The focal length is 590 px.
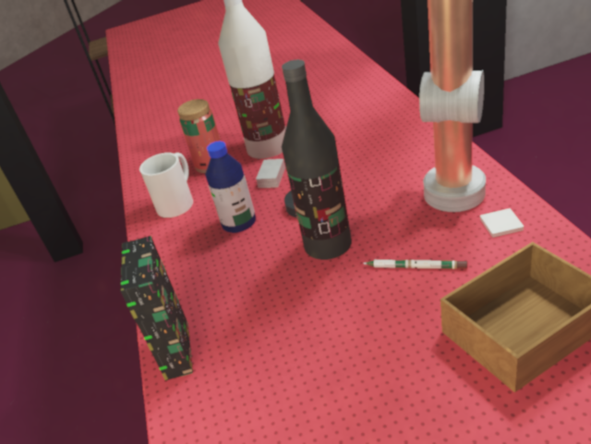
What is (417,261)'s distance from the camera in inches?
33.30

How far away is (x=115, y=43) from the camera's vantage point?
1944mm

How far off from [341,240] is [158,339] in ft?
1.029

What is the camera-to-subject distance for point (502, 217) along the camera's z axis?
2.928ft

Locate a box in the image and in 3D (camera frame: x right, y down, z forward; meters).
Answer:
(156, 307), at (-0.166, 0.102, 0.691)

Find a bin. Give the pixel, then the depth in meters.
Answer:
[526, 314], 0.750 meters

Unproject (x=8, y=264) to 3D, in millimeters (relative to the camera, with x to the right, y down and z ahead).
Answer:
(-1063, 156, 2114)

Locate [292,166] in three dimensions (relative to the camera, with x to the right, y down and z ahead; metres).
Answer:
(-0.005, -0.077, 0.807)

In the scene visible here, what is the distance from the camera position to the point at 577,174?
6.335ft

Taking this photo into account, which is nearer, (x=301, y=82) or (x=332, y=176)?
(x=301, y=82)

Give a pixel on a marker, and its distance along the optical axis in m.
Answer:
(418, 264), 0.844 m

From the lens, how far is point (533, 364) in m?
0.662

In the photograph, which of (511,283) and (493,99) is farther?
(493,99)

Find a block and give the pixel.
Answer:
(271, 173)

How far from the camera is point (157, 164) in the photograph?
42.19 inches

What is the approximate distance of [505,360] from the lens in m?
0.656

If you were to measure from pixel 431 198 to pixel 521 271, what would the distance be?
0.669 feet

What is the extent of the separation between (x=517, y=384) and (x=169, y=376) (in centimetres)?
42.3

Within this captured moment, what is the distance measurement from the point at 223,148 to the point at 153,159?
207mm

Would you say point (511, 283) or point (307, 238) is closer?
point (511, 283)

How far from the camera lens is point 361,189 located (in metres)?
1.027
